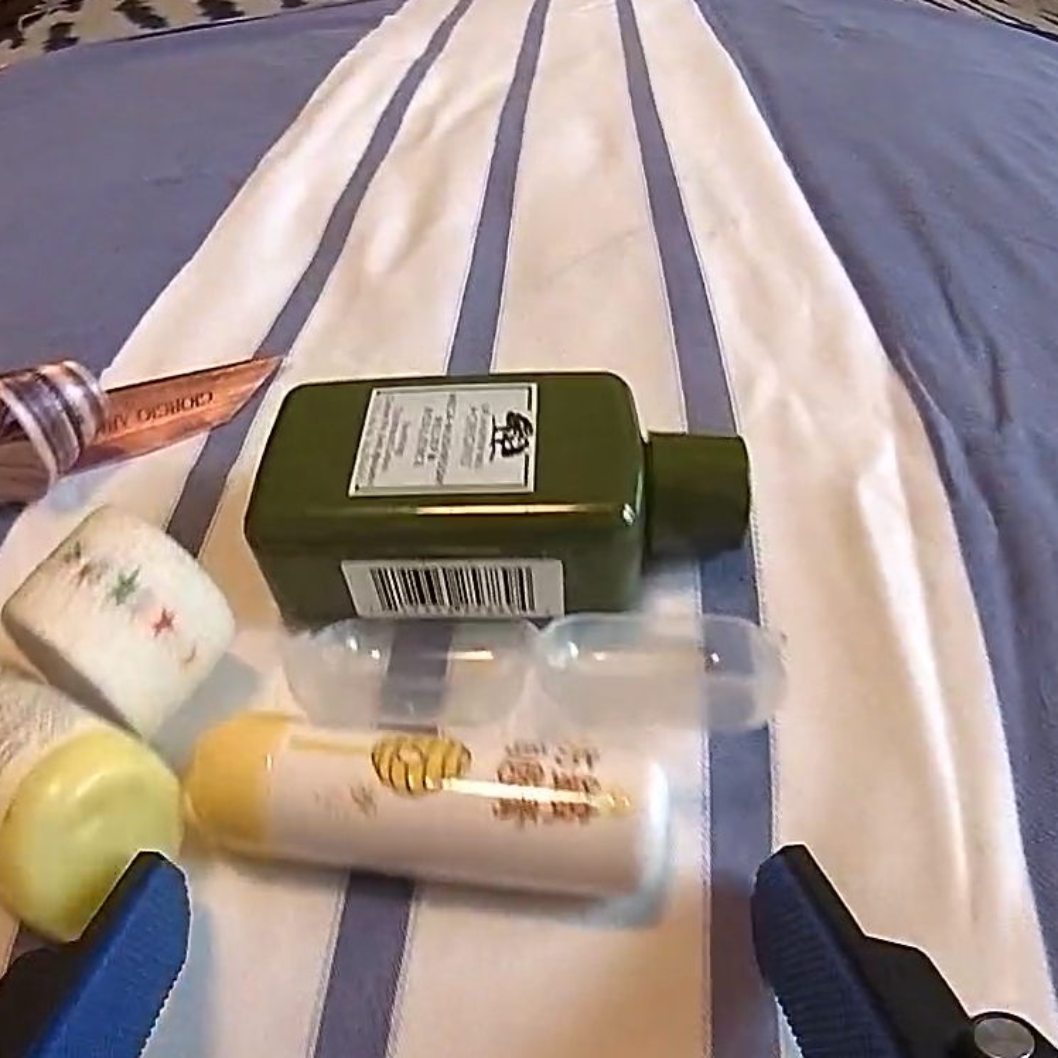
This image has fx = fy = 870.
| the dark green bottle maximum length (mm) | 81 |
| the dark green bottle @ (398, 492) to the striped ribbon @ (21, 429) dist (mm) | 91 |
